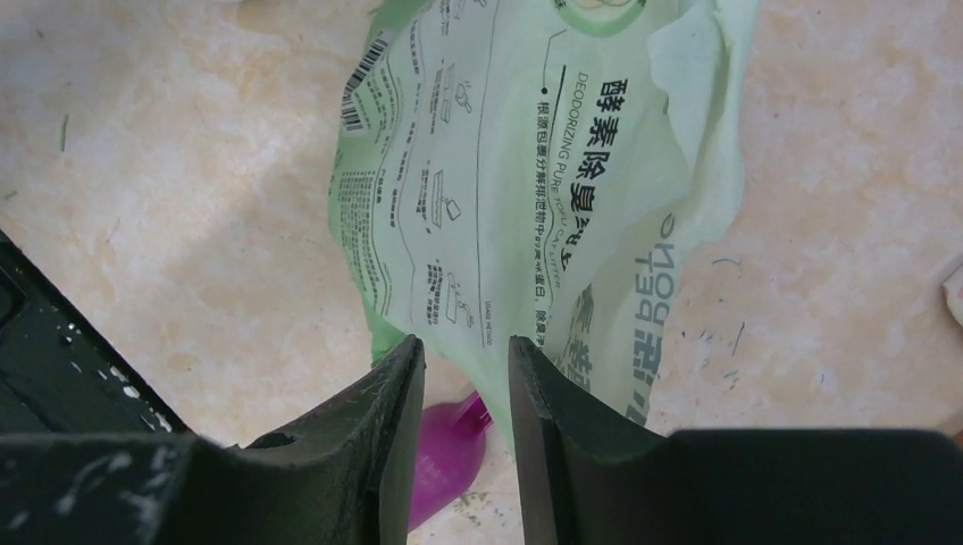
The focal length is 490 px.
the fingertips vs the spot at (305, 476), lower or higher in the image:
higher
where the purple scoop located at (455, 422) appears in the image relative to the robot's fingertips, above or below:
below
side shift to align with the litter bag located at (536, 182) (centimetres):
right by 2.5
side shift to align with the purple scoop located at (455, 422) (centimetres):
left by 1.3
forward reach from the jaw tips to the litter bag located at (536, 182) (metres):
0.071
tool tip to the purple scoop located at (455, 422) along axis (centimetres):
5.5
